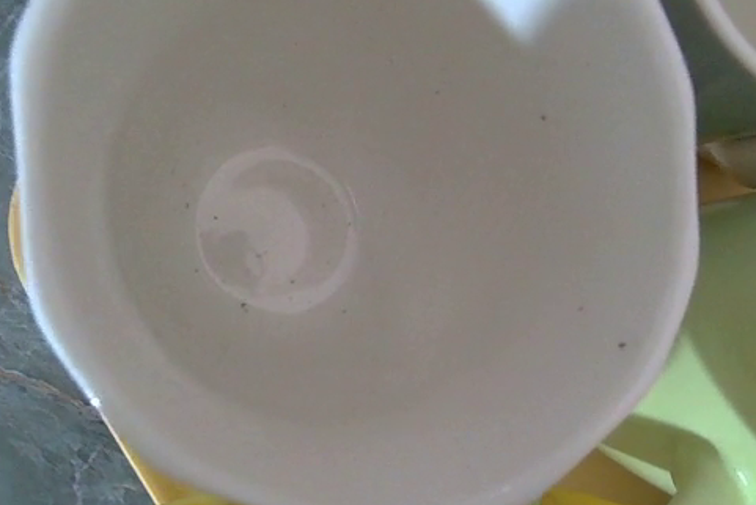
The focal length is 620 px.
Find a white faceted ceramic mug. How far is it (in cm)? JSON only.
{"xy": [360, 214], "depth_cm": 12.6}
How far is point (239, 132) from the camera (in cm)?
11.8
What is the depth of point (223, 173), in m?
0.122
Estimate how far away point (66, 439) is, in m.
0.160
